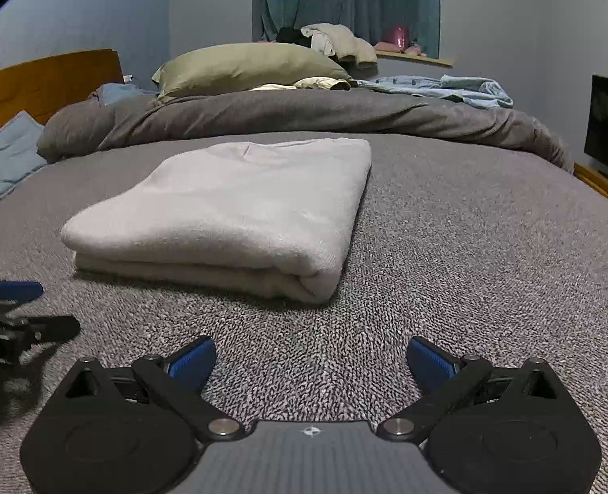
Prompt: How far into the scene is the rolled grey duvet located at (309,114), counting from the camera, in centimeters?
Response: 59.6 cm

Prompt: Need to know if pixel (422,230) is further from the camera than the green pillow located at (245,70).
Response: No

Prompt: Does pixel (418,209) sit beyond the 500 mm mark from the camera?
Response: No

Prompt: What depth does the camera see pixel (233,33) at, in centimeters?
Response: 191.7 cm

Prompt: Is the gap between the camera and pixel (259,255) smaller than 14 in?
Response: Yes

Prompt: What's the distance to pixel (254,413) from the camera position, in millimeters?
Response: 115 mm

